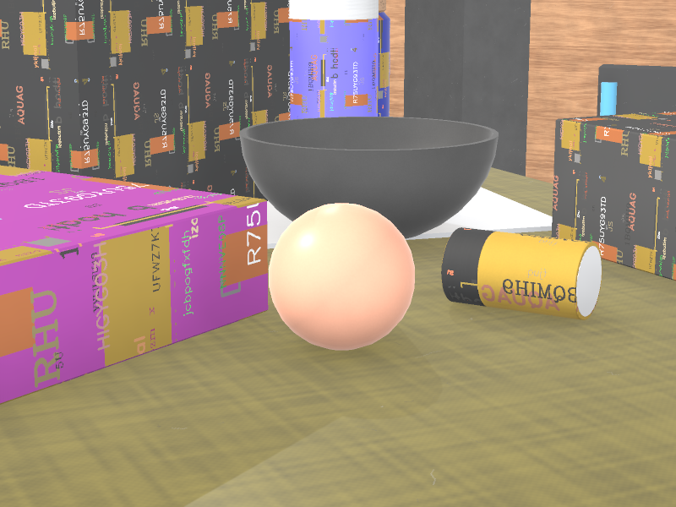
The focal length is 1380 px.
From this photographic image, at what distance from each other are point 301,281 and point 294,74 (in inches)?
17.21

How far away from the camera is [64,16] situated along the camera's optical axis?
0.67 meters

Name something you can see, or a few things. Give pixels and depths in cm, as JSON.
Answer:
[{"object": "battery", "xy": [522, 272], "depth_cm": 57.2}]

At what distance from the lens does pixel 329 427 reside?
0.45 meters

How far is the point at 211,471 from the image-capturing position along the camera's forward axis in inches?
16.15

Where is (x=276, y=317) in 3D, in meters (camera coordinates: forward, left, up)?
(0.582, 0.026, -0.027)

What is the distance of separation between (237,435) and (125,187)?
0.20 m

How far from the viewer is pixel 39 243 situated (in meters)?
0.49

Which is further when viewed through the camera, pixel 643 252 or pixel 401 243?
pixel 643 252

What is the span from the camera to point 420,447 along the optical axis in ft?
1.41

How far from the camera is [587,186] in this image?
2.276ft

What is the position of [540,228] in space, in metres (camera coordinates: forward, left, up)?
(0.758, -0.112, 0.014)

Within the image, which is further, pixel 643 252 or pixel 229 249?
pixel 643 252

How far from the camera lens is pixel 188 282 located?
544 millimetres

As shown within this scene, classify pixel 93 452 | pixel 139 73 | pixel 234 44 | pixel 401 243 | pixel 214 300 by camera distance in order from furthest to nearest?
pixel 234 44 > pixel 139 73 > pixel 214 300 > pixel 401 243 > pixel 93 452

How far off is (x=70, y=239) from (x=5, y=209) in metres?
0.07

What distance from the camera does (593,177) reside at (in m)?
0.69

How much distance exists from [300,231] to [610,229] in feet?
0.73
